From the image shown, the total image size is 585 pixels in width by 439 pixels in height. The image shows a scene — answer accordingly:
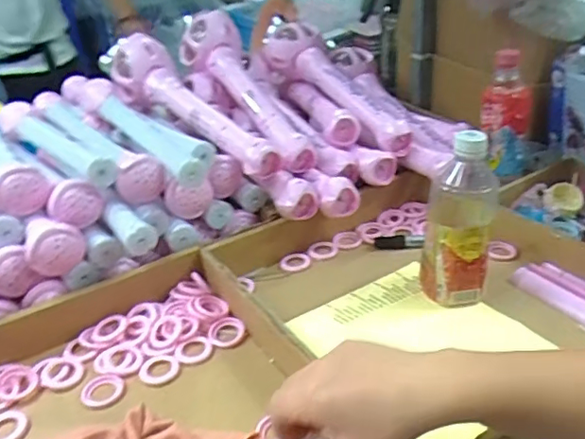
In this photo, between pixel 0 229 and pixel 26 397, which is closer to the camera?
pixel 26 397

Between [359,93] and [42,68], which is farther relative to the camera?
[42,68]

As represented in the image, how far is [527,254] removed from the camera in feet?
2.24

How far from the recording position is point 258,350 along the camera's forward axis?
56.7 cm

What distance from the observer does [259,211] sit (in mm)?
716

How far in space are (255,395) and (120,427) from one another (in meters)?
0.12

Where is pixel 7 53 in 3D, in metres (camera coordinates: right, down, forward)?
(-0.728, -0.423, 1.464)

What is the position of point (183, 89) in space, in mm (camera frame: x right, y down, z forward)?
(-146, -174, 761)

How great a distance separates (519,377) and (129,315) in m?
0.40

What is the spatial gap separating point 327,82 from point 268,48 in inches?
4.79

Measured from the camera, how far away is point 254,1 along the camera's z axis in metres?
1.45

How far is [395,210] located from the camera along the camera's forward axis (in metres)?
0.77

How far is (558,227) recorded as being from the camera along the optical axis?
0.72m

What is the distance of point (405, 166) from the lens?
0.77 metres

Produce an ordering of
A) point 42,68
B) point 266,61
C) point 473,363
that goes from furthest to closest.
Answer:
1. point 42,68
2. point 266,61
3. point 473,363

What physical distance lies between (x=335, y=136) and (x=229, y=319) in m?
0.30

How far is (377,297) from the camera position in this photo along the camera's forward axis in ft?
2.00

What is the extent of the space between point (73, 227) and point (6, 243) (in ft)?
0.24

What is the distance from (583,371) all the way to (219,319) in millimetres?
358

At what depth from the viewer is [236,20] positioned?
1252 millimetres

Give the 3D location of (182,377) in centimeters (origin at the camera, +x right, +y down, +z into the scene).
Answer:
(-10.3, 15.0, 53.1)

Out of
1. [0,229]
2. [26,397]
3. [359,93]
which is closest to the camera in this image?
[26,397]

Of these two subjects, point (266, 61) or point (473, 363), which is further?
point (266, 61)
